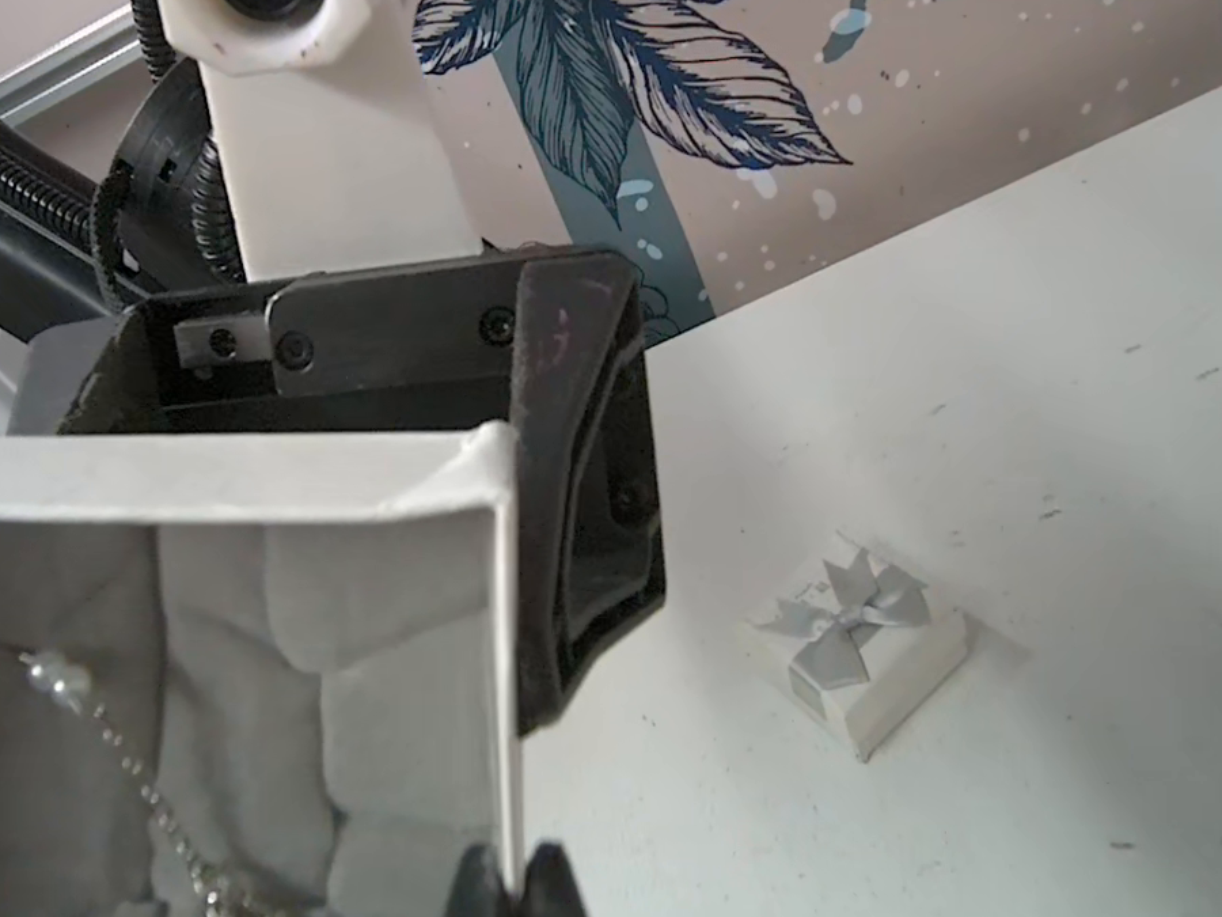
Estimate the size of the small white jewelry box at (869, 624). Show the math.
Real span: about 7.9 cm
Edges: (795, 702), (919, 574)
Span in pixels = sqrt((919 - 795)^2 + (702 - 574)^2) = 178 px
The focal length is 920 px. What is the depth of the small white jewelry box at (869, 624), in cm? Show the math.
Distance from the camera = focal length * real span / span in pixels = 920 * 7.9 / 178 = 40.8 cm
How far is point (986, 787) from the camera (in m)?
0.382
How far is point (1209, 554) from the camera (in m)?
0.413
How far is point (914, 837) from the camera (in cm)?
37.9
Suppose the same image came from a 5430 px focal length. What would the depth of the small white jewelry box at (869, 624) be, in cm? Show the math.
Distance from the camera = focal length * real span / span in pixels = 5430 * 7.9 / 178 = 241.0 cm
